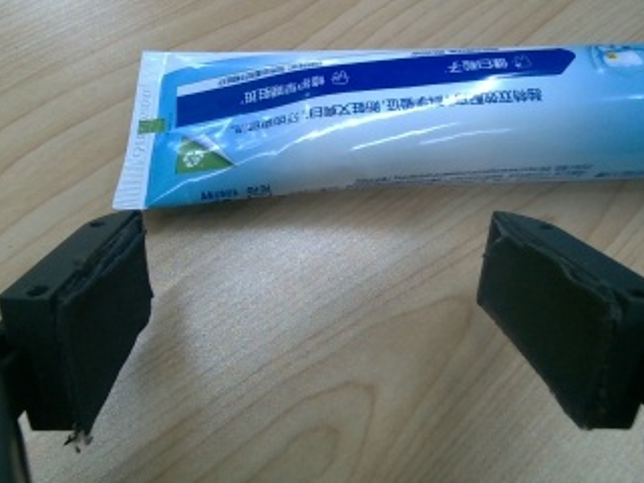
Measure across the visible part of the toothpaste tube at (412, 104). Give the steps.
Physical span ~ 3.6 cm
Edge pixels: (411, 51), (414, 182)
Span in pixels = sqrt((414 - 411)**2 + (182 - 51)**2) = 131 px
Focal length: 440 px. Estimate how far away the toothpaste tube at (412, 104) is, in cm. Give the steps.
Distance = focal length * physical span / span in pixels = 440 * 3.6 / 131 = 12.1 cm
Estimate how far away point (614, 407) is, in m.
0.069
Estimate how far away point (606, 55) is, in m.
0.114
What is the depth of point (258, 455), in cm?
10.4
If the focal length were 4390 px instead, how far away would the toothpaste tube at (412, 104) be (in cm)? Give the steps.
Distance = focal length * physical span / span in pixels = 4390 * 3.6 / 131 = 120.6 cm
